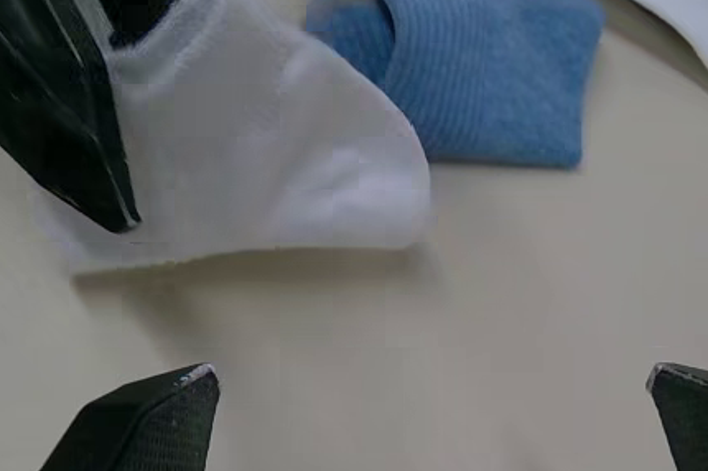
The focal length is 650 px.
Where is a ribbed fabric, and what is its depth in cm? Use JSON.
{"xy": [481, 53], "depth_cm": 21.4}
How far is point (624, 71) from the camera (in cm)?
25.1
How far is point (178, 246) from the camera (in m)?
0.151
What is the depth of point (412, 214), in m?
0.169
